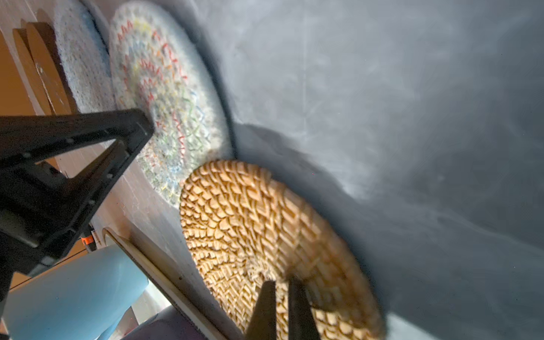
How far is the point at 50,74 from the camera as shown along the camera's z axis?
252mm

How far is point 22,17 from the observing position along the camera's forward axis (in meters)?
0.31

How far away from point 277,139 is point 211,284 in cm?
9.6

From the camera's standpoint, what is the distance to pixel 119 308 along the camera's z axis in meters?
0.29

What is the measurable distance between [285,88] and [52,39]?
0.27m

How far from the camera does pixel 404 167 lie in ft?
0.20

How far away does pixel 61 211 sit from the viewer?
136 mm

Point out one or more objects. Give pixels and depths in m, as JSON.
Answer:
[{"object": "tan rattan coaster", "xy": [258, 228], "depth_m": 0.099}]

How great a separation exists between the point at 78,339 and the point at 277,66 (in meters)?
0.32

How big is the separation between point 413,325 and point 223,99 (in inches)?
3.85

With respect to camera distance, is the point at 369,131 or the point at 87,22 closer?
the point at 369,131

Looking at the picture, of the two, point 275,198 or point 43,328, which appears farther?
point 43,328

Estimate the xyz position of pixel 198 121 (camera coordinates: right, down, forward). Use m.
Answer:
(-0.031, -0.019, 0.105)

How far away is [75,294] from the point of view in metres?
0.26

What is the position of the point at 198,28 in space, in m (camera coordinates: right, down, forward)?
(-0.028, -0.051, 0.095)

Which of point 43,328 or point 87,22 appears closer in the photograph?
point 87,22

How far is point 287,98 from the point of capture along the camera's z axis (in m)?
0.08

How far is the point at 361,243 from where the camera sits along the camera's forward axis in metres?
0.08
